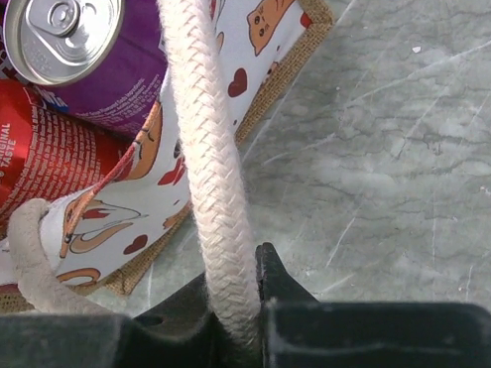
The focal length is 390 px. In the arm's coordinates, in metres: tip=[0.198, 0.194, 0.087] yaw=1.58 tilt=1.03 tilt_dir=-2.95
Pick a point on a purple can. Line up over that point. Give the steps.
Purple can: pixel (71, 27)
Spot straight below the gripper: (302, 247)
Offset right in the picture ≈ -0.058 m
Offset up in the picture ≈ 0.078 m
Picture right, in the arm's axes = (cos(yaw), sin(yaw)) = (cos(1.58), sin(1.58)) = (-0.009, 1.000)
Picture up, in the arm's axes = (-sin(yaw), cos(yaw)) = (-1.000, -0.009)
Move = offset right · picture right + offset up · picture up = -0.058 · (-0.009, 1.000) + 0.078 · (-1.000, -0.009) = (-0.077, -0.059) m
Goal = tip + move = (0.198, 0.194) + (-0.077, -0.059) = (0.121, 0.135) m
Distance to move = √((-0.077)² + (-0.059)²) = 0.097 m
Lined up already (within 0.02 m)? 0.097 ≥ 0.02, so no
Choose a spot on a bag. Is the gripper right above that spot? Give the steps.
Bag: pixel (265, 22)
Spot straight below the gripper: (302, 247)
Offset right in the picture ≈ -0.006 m
Offset up in the picture ≈ 0.109 m
Picture right, in the arm's axes = (cos(yaw), sin(yaw)) = (cos(1.58), sin(1.58)) = (-0.009, 1.000)
Picture up, in the arm's axes = (-sin(yaw), cos(yaw)) = (-1.000, -0.009)
Move = offset right · picture right + offset up · picture up = -0.006 · (-0.009, 1.000) + 0.109 · (-1.000, -0.009) = (-0.109, -0.007) m
Goal = tip + move = (0.198, 0.194) + (-0.109, -0.007) = (0.089, 0.187) m
Distance to move = √((-0.109)² + (-0.007)²) = 0.109 m
Lined up (within 0.02 m)? 0.109 ≥ 0.02, so no
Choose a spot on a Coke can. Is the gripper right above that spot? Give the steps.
Coke can: pixel (27, 156)
Spot straight below the gripper: (302, 247)
Offset right in the picture ≈ -0.082 m
Offset up in the picture ≈ 0.034 m
Picture right, in the arm's axes = (cos(yaw), sin(yaw)) = (cos(1.58), sin(1.58)) = (-0.009, 1.000)
Picture up, in the arm's axes = (-sin(yaw), cos(yaw)) = (-1.000, -0.009)
Move = offset right · picture right + offset up · picture up = -0.082 · (-0.009, 1.000) + 0.034 · (-1.000, -0.009) = (-0.033, -0.082) m
Goal = tip + move = (0.198, 0.194) + (-0.033, -0.082) = (0.165, 0.112) m
Distance to move = √((-0.033)² + (-0.082)²) = 0.088 m
Lined up (within 0.02 m)? 0.088 ≥ 0.02, so no
